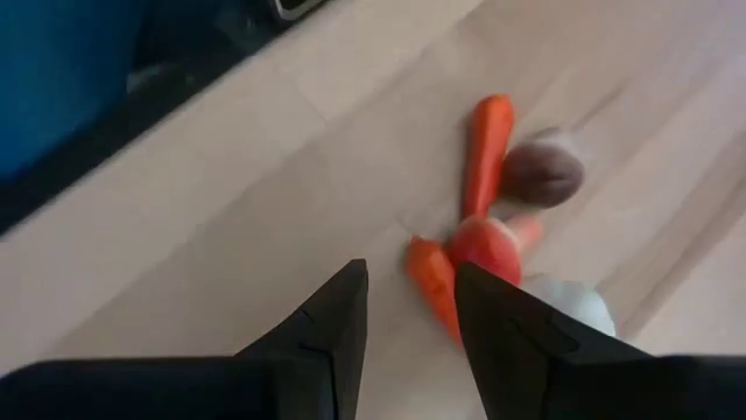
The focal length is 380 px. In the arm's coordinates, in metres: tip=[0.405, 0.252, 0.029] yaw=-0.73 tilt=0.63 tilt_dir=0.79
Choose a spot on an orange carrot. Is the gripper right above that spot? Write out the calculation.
Orange carrot: at (486, 147)
Spot straight below the gripper: (401, 285)
Offset right in the picture ≈ 0.033 m
Offset up in the picture ≈ 0.052 m
Picture right, in the arm's axes = (cos(yaw), sin(yaw)) = (cos(-0.73), sin(-0.73)) = (0.745, -0.667)
Picture up, in the arm's axes = (-sin(yaw), cos(yaw)) = (0.667, 0.745)
Move = offset right × picture right + offset up × picture up = 0.033 × (0.745, -0.667) + 0.052 × (0.667, 0.745) = (0.059, 0.017) m
New position = tip + move = (0.405, 0.252) + (0.059, 0.017) = (0.464, 0.269) m
Length of the move = √(0.059² + 0.017²) = 0.061 m
Lined up (within 0.02 m)? 0.061 ≥ 0.02, so no
